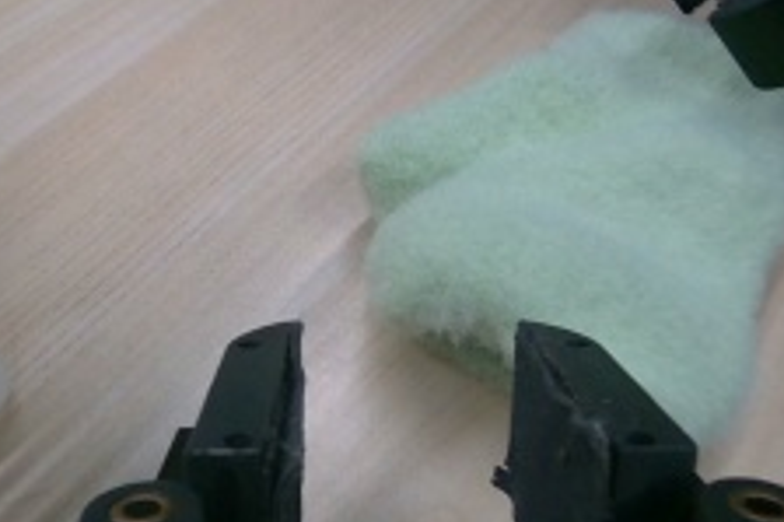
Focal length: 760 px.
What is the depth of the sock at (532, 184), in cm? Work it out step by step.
True size ~ 8.0 cm
Opposite edges: (369, 137), (779, 255)
Size in the image = sqrt((779 - 369)**2 + (255 - 137)**2) = 427 px
Distance = focal length * true size / size in the image = 760 * 8.0 / 427 = 14.2 cm
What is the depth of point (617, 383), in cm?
8.0
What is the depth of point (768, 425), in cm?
14.5
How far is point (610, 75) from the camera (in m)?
0.160
